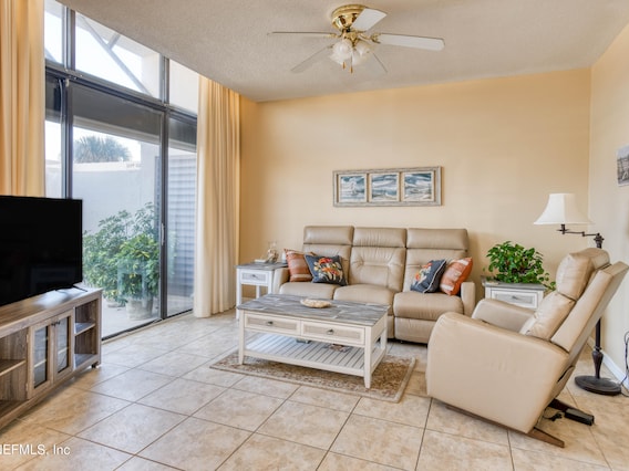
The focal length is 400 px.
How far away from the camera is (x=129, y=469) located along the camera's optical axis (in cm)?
189

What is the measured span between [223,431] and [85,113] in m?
2.98

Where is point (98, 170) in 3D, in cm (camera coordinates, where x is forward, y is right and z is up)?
(361, -201, 60)

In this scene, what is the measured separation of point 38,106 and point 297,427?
9.56ft

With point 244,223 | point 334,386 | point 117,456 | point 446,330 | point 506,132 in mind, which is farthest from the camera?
point 244,223

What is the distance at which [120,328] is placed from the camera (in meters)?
3.96

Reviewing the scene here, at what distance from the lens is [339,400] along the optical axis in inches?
105

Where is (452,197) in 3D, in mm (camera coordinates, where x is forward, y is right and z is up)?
(4543, 1563, 435)

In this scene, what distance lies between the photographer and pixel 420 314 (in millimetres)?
3696

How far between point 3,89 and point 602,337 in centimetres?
519

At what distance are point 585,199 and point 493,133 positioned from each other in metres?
1.14

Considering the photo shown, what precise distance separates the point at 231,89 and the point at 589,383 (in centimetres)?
451

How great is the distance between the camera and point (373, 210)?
4.86 meters

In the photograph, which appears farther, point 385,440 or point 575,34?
point 575,34

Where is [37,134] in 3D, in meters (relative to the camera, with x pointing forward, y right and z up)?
(2.87, -2.06, 0.75)

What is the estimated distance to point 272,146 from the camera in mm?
5372

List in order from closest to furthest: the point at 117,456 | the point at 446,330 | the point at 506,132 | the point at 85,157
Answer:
the point at 117,456, the point at 446,330, the point at 85,157, the point at 506,132

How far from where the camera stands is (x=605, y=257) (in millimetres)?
2418

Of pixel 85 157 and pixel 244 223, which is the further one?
pixel 244 223

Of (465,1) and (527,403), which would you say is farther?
(465,1)

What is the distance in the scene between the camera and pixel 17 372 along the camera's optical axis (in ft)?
7.63

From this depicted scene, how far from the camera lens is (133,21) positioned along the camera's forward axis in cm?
304

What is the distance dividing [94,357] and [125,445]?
1200 mm
